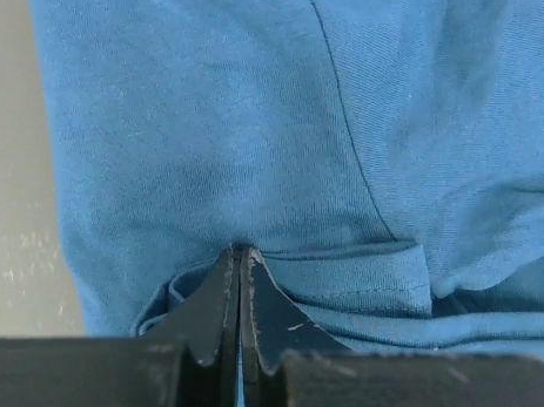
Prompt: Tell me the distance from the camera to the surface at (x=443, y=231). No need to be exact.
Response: Around 0.14 m.

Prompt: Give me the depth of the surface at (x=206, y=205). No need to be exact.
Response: Maybe 0.13 m.

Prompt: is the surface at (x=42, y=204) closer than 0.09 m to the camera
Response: no

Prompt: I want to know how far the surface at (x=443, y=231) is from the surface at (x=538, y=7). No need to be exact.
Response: My estimate is 0.07 m.

